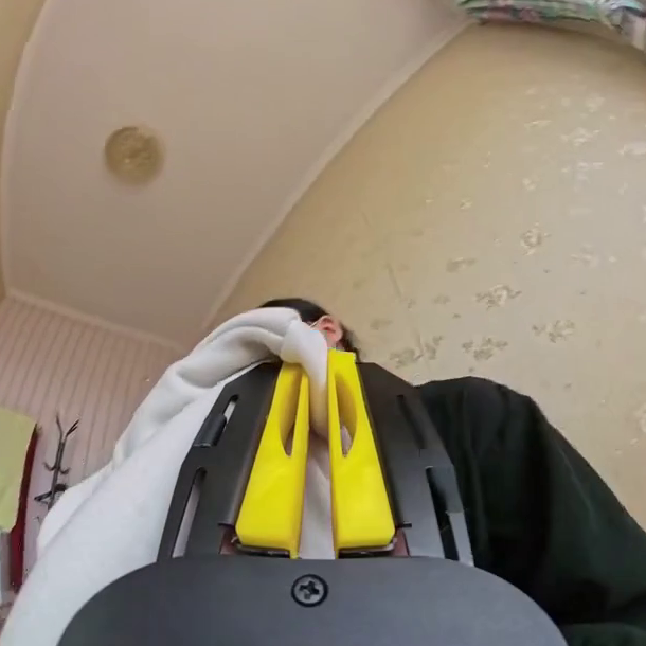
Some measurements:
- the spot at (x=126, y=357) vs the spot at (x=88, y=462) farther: spot at (x=126, y=357)
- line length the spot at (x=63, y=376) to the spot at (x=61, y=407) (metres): 0.39
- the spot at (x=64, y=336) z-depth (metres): 2.97
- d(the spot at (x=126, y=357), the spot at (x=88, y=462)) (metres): 1.48
